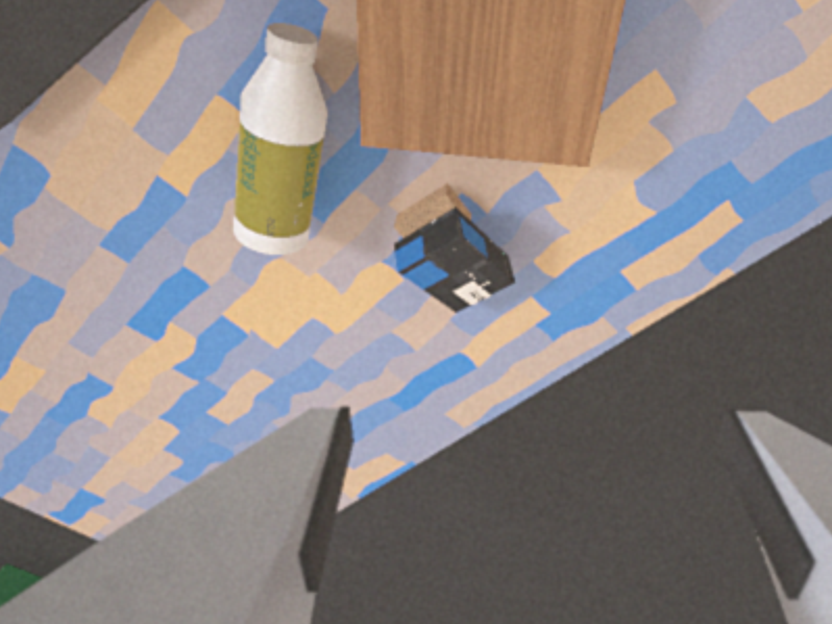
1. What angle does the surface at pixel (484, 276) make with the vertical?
68°
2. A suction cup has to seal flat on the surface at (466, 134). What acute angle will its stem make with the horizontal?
90°
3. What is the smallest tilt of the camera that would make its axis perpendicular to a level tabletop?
39°
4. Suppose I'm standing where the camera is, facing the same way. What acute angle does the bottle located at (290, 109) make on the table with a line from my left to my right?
76°
